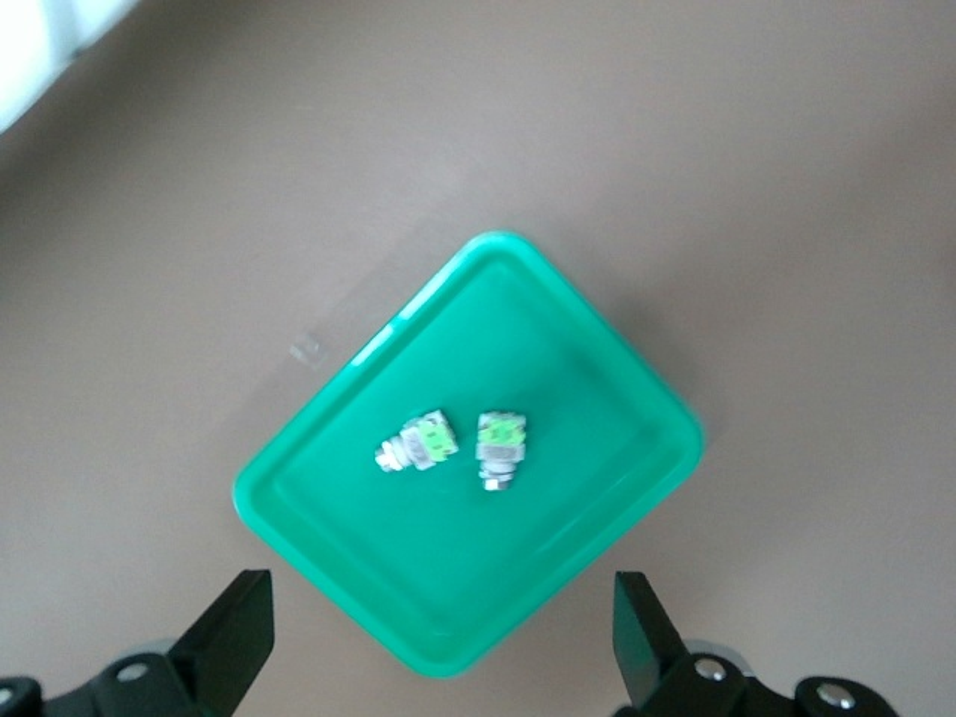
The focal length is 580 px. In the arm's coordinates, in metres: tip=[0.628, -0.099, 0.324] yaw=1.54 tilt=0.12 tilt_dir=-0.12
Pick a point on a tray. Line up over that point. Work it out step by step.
Tray: at (599, 375)
Spot straight below the gripper: (474, 356)
Offset right in the picture ≈ 0.105 m
Offset up in the picture ≈ -0.018 m
Picture right, in the arm's axes = (cos(yaw), sin(yaw)) = (cos(1.54), sin(1.54)) = (0.031, 1.000)
Picture up, in the arm's axes = (-sin(yaw), cos(yaw)) = (-1.000, 0.031)
Move = offset right * picture right + offset up * picture up = 0.105 * (0.031, 1.000) + (-0.018) * (-1.000, 0.031) = (0.021, 0.104) m
Goal = tip + move = (0.628, -0.099) + (0.021, 0.104) = (0.649, 0.005) m
Distance to move = sqrt(0.021^2 + 0.104^2) = 0.106 m
Lined up to begin with (within 0.02 m)? 0.106 >= 0.02, so no
